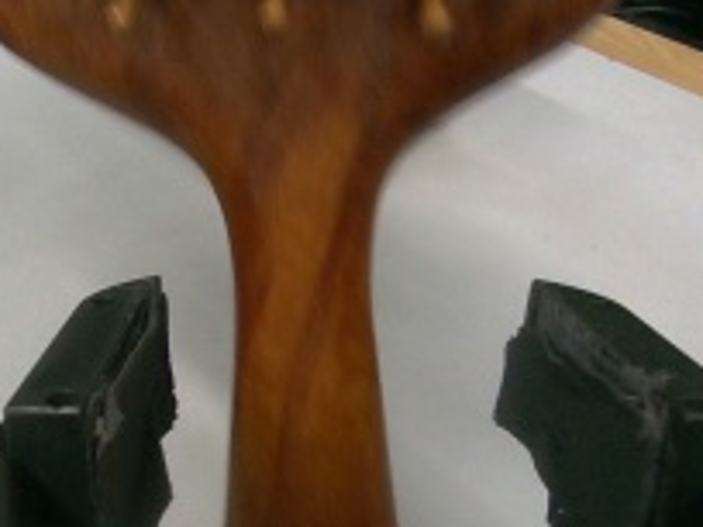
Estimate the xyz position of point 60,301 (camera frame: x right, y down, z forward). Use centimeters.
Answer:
(-10.0, 1.3, 24.8)

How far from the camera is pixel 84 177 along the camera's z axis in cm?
29.8

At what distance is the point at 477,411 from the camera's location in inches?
9.37

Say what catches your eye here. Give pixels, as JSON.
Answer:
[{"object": "handle", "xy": [308, 404]}]

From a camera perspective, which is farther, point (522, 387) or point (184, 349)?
point (184, 349)

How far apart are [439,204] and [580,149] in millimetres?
84

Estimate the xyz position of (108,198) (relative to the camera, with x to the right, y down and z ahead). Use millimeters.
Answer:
(-97, -26, 291)

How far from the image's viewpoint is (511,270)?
0.289 m

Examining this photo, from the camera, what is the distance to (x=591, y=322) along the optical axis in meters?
0.091

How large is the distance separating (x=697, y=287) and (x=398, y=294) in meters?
0.115

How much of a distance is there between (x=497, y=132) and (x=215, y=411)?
202 mm

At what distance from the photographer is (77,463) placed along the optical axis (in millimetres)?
67

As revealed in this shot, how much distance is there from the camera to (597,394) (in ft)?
0.282

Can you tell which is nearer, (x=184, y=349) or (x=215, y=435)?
(x=215, y=435)

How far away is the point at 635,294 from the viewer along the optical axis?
28.8 cm

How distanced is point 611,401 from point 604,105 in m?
0.332

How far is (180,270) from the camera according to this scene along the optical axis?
0.874ft
